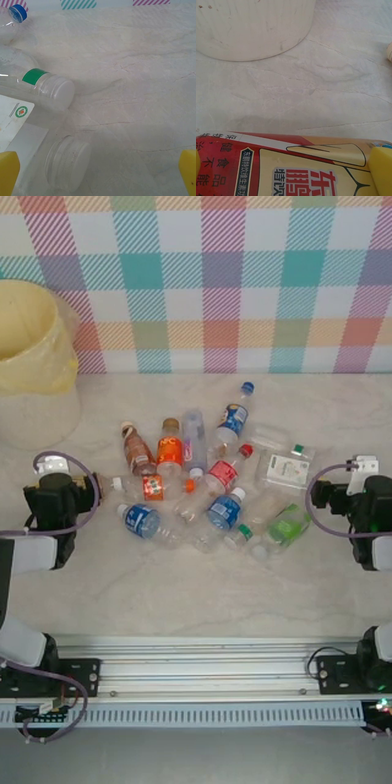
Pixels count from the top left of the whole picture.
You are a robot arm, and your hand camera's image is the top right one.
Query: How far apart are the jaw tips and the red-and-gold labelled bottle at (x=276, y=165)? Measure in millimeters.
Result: That's about 7mm.
